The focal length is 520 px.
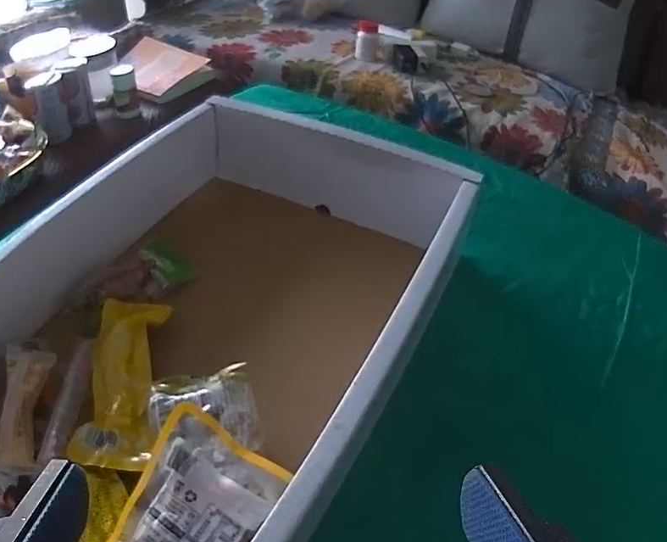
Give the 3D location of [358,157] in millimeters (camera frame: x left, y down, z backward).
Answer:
(-27, -113, -513)

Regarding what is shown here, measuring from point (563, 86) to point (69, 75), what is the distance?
110.2 centimetres

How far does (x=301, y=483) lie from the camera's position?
0.251m

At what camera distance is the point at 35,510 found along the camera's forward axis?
0.081 meters

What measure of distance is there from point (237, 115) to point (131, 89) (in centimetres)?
42.9

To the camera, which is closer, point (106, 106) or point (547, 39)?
point (106, 106)

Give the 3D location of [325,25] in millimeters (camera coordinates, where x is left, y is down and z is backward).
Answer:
(5, -669, -1319)

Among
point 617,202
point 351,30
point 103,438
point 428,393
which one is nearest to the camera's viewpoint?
point 103,438

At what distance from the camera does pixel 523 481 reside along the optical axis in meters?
0.365

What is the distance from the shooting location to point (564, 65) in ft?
3.841

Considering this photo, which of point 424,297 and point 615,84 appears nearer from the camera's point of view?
point 424,297

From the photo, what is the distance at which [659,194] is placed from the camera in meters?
0.856

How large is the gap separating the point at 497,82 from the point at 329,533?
107.4 cm

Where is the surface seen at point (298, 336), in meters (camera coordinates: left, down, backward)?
(0.030, 0.056, -0.446)

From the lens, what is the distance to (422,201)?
1.669ft

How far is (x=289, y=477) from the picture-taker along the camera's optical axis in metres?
0.288

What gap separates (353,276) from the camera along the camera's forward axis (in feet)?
1.658

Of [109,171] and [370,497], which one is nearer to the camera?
[370,497]

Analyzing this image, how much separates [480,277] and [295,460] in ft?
0.908

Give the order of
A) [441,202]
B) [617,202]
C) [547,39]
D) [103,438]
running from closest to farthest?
[103,438], [441,202], [617,202], [547,39]

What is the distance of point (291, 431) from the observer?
14.94 inches

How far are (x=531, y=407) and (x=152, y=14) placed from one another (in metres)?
1.513

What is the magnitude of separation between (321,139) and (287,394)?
0.856 feet
